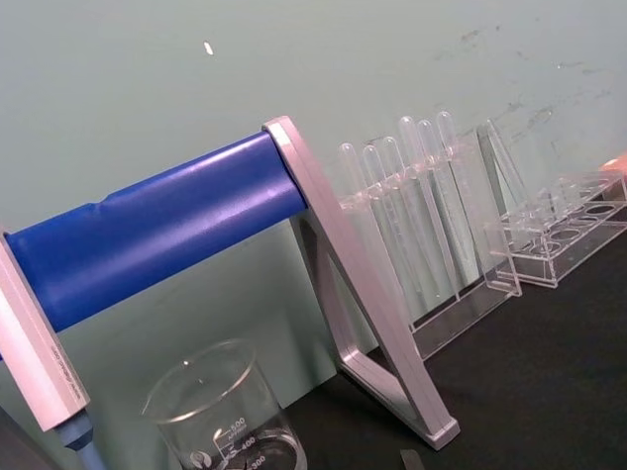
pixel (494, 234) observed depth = 0.472 metres
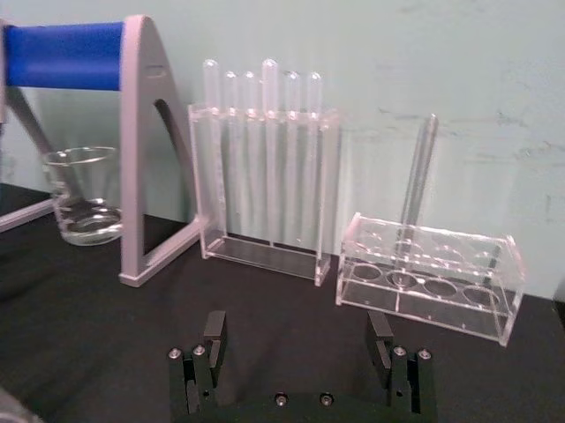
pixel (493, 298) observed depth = 0.356 metres
